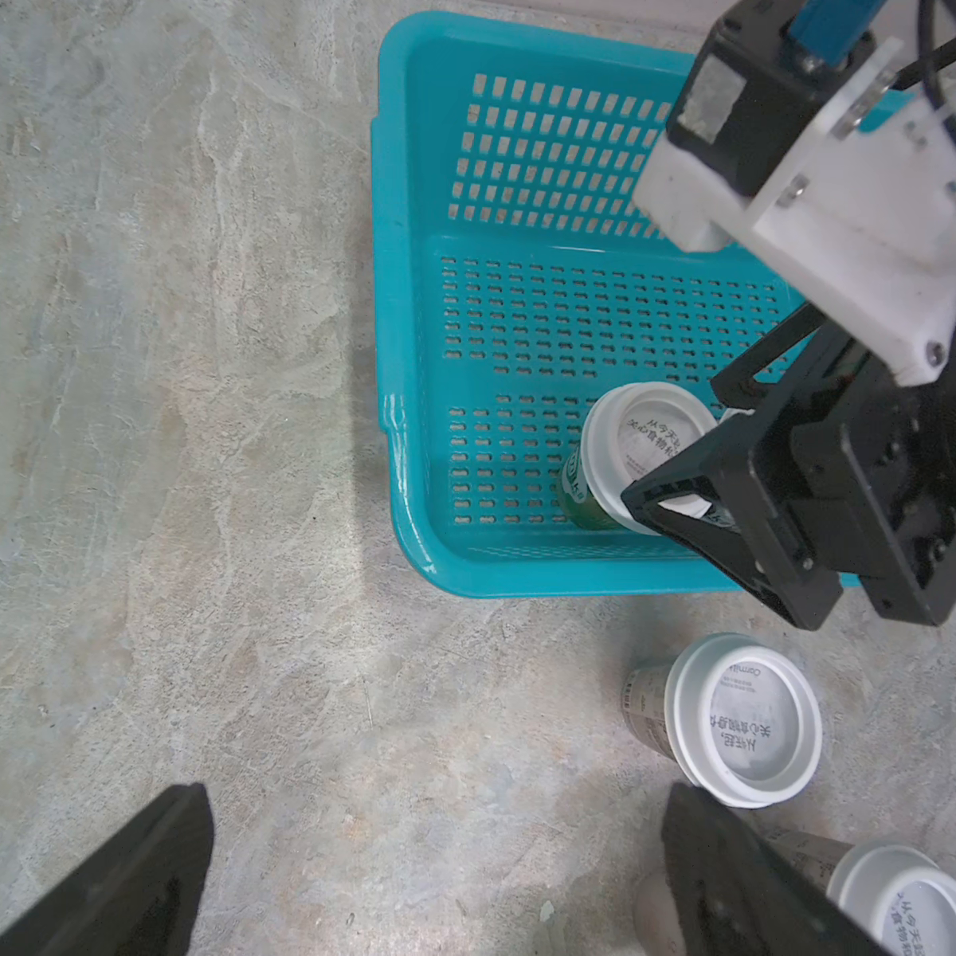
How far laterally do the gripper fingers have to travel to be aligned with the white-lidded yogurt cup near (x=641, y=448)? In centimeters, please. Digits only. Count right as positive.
9.8
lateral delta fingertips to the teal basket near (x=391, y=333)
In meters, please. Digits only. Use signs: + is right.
-0.021
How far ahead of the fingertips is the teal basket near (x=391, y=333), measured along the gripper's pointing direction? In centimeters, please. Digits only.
16.1
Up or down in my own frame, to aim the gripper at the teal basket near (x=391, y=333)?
up
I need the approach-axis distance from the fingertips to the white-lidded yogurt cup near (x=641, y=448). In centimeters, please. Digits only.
18.3
